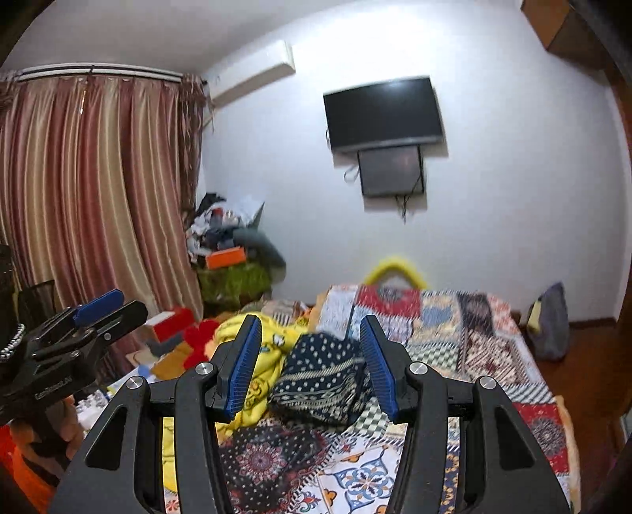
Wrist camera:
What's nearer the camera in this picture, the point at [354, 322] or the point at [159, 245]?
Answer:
point at [354, 322]
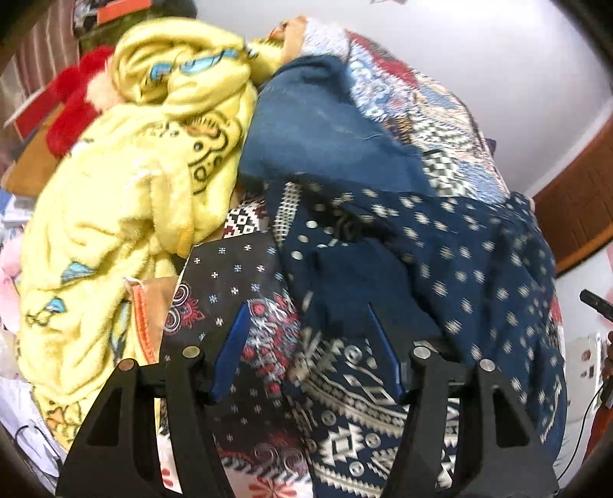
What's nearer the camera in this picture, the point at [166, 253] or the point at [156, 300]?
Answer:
point at [156, 300]
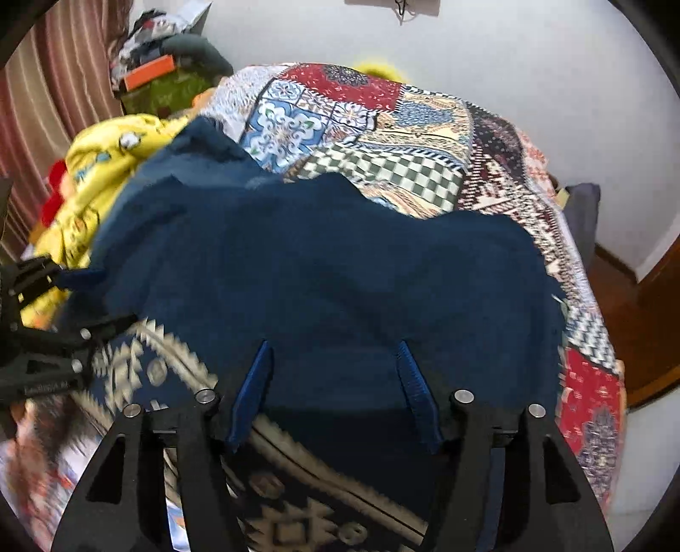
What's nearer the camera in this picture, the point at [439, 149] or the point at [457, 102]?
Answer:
point at [439, 149]
